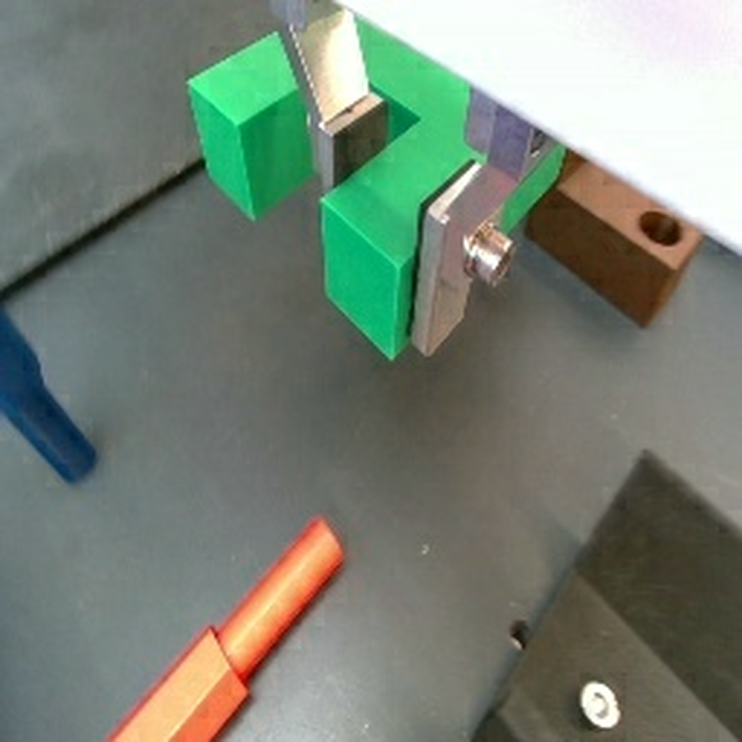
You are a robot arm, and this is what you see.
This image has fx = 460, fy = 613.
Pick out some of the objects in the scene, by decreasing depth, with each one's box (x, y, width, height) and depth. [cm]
1. brown block with hole: [528, 159, 173, 166]; 20.9 cm
2. blue plastic peg: [0, 310, 96, 174]; 15.9 cm
3. orange plastic peg: [110, 519, 235, 223]; 13.6 cm

